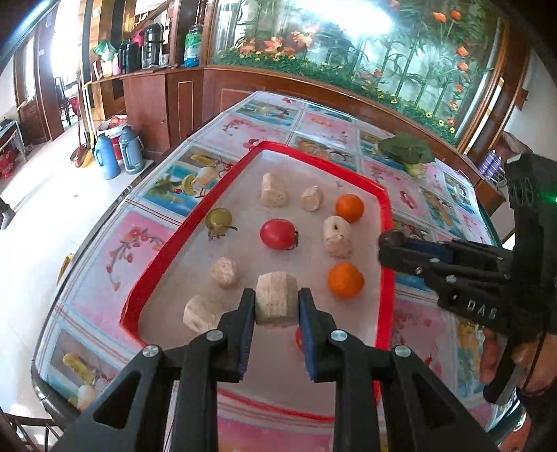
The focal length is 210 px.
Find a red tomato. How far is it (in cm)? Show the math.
Position in the image: (279, 234)
Edges: (260, 234), (298, 234)
Span in the image = 298 − 260 = 38 px
True span ≈ 3.6 cm
Distance = focal length × true span / span in the image = 210 × 3.6 / 38 = 19.9 cm
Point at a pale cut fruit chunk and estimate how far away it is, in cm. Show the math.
Position in the image: (273, 193)
Edges: (273, 174), (273, 206)
Span in the image = 206 − 174 = 32 px
True span ≈ 3.7 cm
Distance = focal length × true span / span in the image = 210 × 3.7 / 32 = 24.3 cm
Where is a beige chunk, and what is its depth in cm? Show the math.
Position in the image: (277, 288)
Edges: (275, 272), (277, 327)
Span in the image = √((277 − 275)² + (327 − 272)²) = 55 px
True span ≈ 2.9 cm
Distance = focal length × true span / span in the image = 210 × 2.9 / 55 = 11.1 cm
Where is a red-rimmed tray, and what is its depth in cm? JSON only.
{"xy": [277, 385], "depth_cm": 13.6}
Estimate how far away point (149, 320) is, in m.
0.143
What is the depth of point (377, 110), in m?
0.966
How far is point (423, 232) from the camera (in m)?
0.285
